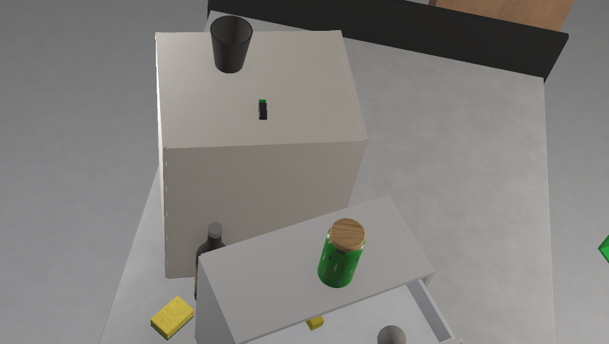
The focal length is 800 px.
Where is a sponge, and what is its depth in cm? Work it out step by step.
Position in the image: (171, 317)
Edge pixels: (157, 331), (187, 304)
Apparent size = √((187 − 157)² + (331 − 304)²) = 40 px
True size ≈ 9.1 cm
Distance = focal length × true size / apparent size = 800 × 9.1 / 40 = 182.0 cm
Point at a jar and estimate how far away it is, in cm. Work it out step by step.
Position in the image: (341, 253)
Edge pixels: (323, 248), (359, 258)
Apparent size = √((359 − 323)² + (258 − 248)²) = 37 px
True size ≈ 6.9 cm
Distance = focal length × true size / apparent size = 800 × 6.9 / 37 = 149.2 cm
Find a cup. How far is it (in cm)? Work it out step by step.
Position in the image: (230, 34)
Edge pixels: (231, 16), (231, 73)
Apparent size = 73 − 16 = 57 px
True size ≈ 11.7 cm
Distance = focal length × true size / apparent size = 800 × 11.7 / 57 = 164.2 cm
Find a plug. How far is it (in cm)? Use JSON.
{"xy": [262, 110], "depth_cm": 160.2}
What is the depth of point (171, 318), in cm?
183.7
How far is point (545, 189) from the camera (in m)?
2.252
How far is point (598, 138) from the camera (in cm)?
367.3
